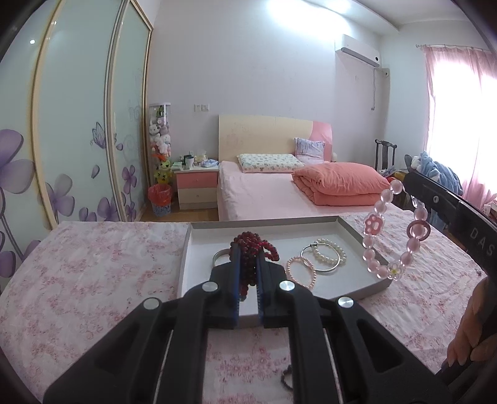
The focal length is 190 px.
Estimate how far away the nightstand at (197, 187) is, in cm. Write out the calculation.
Physical size ≈ 46.1 cm
Edge pixels: (196, 166), (198, 209)
Size in pixels = √((198 - 196)² + (209 - 166)²) = 43 px
Depth = focal length · physical size / size in pixels = 190 · 46.1 / 43 = 203.7 cm
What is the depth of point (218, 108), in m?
1.980
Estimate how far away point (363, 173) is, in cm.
125.3
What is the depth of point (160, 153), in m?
1.874
